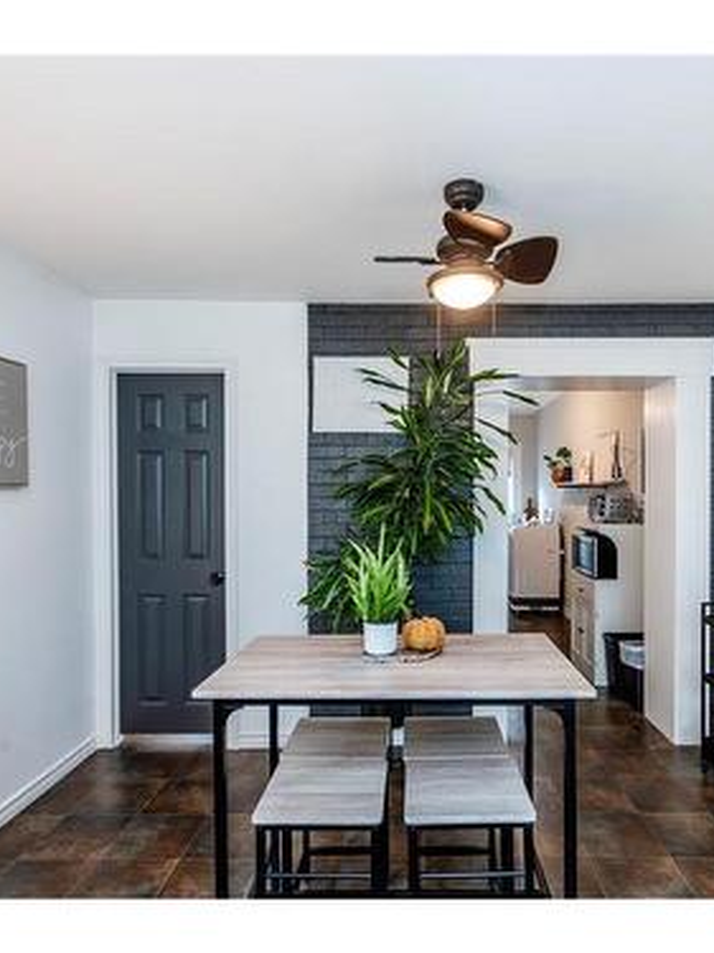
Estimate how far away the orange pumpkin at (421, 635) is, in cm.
231.6
